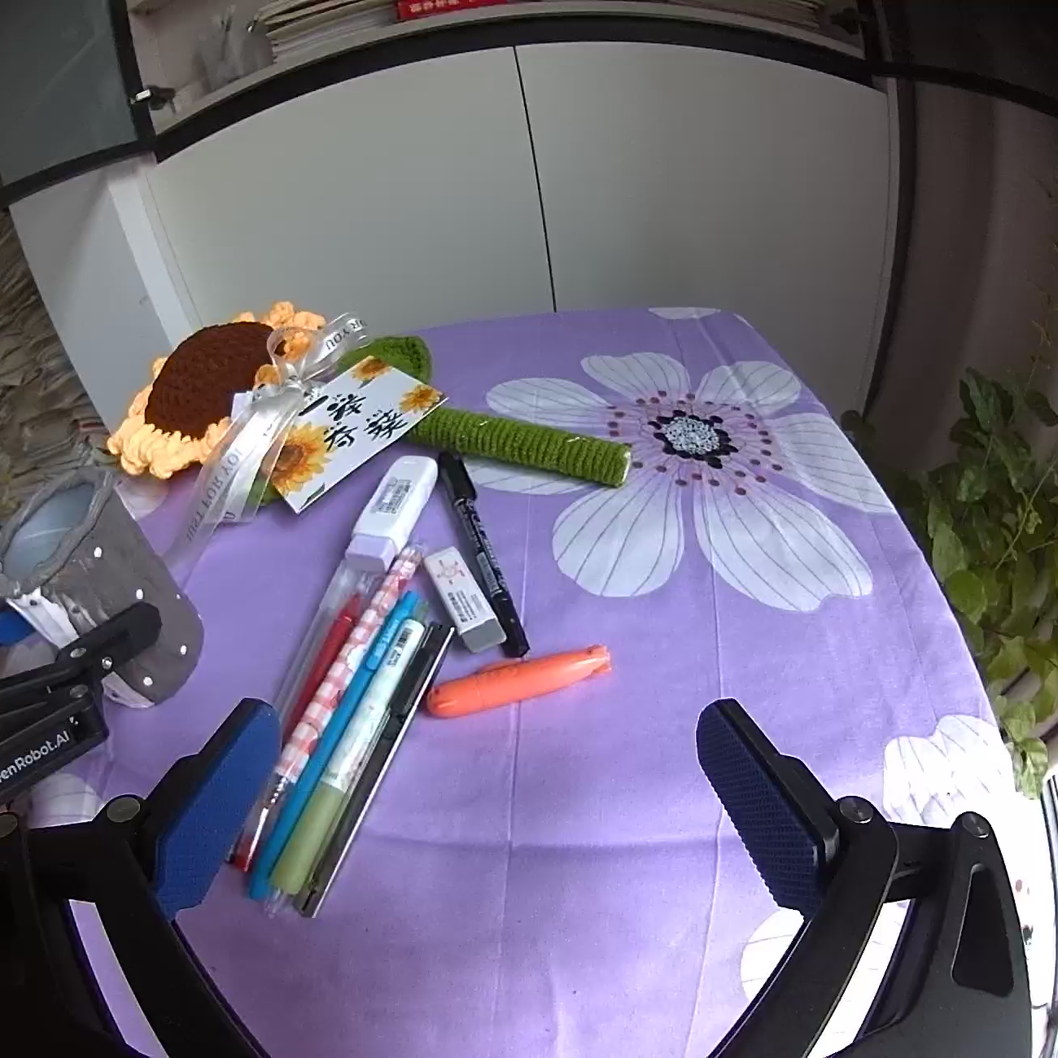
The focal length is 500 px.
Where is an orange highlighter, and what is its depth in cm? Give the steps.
Pixel: (509, 681)
Edges: (426, 703), (609, 655)
Size in pixels = √((609 - 426)² + (703 - 655)²) = 189 px
Physical size ≈ 6.9 cm
Distance from the camera = focal length · physical size / size in pixels = 500 · 6.9 / 189 = 18.3 cm
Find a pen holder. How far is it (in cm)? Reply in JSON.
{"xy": [70, 560], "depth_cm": 13.6}
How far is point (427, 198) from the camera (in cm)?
50.5
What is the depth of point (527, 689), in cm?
17.5
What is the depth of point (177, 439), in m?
0.31
